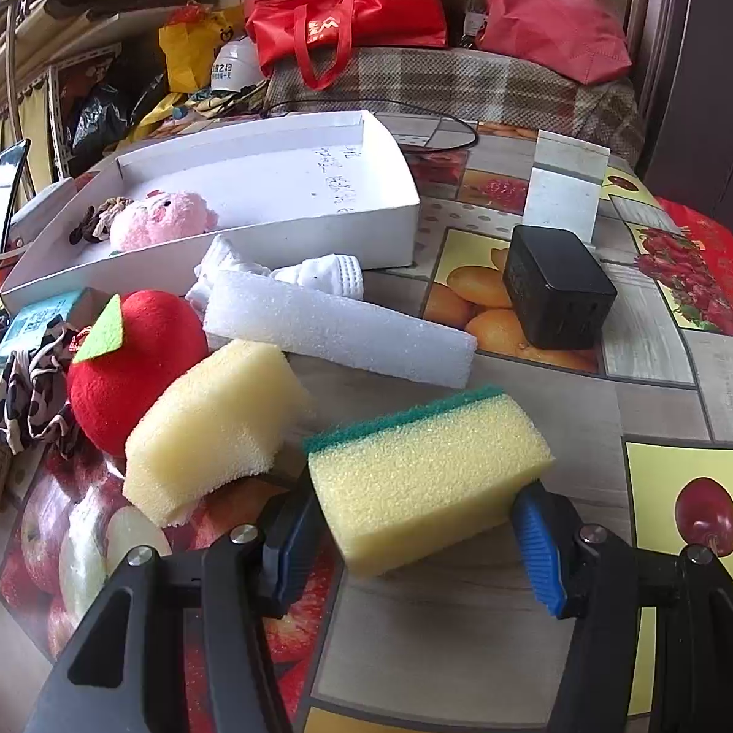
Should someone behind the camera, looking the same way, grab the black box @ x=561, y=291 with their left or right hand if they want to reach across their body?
Left.
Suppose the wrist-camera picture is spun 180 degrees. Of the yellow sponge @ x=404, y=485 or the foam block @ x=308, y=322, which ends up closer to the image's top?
The yellow sponge.
